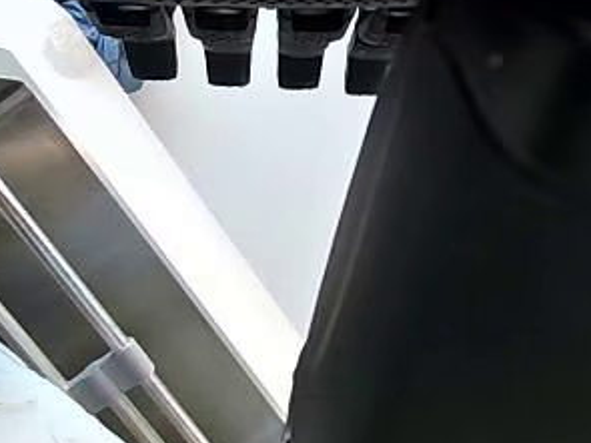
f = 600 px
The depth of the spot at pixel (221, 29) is 118 millimetres.
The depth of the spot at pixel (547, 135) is 47 millimetres.
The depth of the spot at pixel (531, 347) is 54 millimetres.
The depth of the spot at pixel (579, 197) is 48 millimetres.
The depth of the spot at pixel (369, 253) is 58 millimetres.
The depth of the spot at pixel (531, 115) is 47 millimetres.
